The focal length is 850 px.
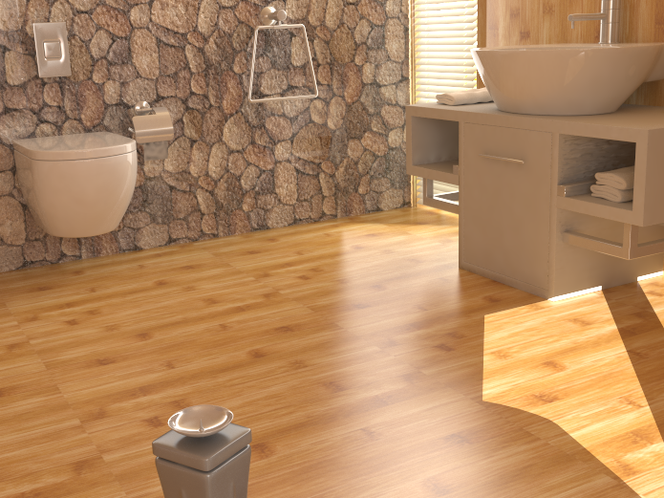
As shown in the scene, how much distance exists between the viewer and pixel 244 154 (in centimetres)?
365

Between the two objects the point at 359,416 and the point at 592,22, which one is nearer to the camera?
the point at 359,416

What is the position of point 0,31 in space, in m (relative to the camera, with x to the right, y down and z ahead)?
(-1.21, -0.80, 3.07)

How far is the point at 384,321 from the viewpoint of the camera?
258 centimetres

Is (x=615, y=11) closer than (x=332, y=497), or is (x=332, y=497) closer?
(x=332, y=497)

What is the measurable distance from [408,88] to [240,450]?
328 cm

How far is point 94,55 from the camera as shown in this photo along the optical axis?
10.7ft

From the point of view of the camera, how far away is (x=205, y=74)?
11.4 feet

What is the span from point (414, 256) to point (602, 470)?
1656mm

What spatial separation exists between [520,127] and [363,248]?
0.95 metres

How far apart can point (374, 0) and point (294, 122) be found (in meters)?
0.67

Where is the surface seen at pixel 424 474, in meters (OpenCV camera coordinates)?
(0.18, 0.45, 1.70)

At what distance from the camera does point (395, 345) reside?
7.82 feet

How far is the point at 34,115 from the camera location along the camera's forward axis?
125 inches

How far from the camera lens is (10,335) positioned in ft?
8.44

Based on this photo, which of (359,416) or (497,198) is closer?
(359,416)

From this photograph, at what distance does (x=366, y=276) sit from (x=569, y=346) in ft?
2.94

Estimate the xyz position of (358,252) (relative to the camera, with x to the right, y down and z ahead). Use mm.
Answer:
(106, 15, 3367)

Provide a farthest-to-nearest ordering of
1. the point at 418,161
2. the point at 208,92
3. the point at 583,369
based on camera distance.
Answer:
1. the point at 208,92
2. the point at 418,161
3. the point at 583,369

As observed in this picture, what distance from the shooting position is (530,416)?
1934 millimetres

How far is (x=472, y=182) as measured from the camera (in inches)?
117

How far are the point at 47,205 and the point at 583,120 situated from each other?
1.79 meters

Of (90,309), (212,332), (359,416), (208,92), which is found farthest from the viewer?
(208,92)
